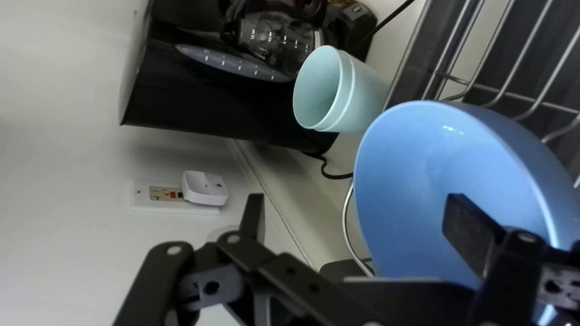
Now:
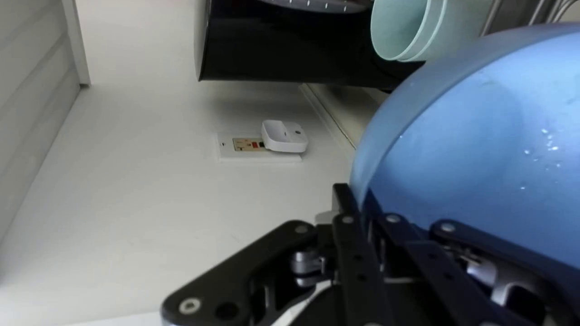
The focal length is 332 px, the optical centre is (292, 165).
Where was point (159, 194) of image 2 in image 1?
[54, 242]
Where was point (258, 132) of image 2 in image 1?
[178, 182]
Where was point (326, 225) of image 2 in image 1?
on the gripper
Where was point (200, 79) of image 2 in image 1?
[122, 123]
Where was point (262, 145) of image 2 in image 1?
[180, 195]
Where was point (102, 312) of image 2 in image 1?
out of view
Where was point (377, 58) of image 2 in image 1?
[298, 125]
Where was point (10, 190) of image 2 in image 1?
out of view
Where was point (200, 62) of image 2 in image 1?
[125, 107]
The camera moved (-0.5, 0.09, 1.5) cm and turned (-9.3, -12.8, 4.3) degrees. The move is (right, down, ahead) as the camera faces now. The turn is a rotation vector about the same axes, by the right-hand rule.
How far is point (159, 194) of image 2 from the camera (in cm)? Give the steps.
Same point in image 1: (54, 242)
Lens distortion: small
With the camera's turn undone = (54, 242) rotated by (9.3, 12.8, -4.3) degrees = (160, 194)
Shift in x = 160 - 159 = 1 px, too small to triangulate
Depth ~ 36.8 cm
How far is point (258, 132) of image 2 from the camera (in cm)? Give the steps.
Same point in image 1: (178, 182)
Lens distortion: small
With the camera's turn undone = (178, 182) rotated by (9.3, 12.8, -4.3) degrees = (256, 134)
Shift in x = 256 - 258 = -2 px, too small to triangulate
Depth ~ 50.7 cm
